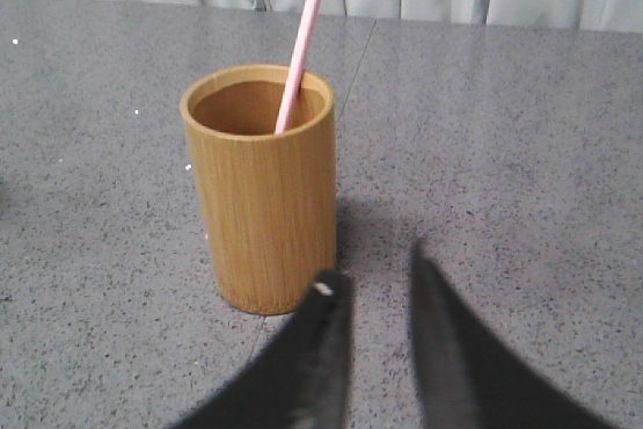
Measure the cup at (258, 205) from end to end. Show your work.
True span ≈ 15.0 cm
Edge pixels: (256, 65), (261, 313)
Span in the image = √((261 - 256)² + (313 - 65)²) = 248 px
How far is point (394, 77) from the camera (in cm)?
60.5
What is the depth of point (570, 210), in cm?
43.3
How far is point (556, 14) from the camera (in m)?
0.704
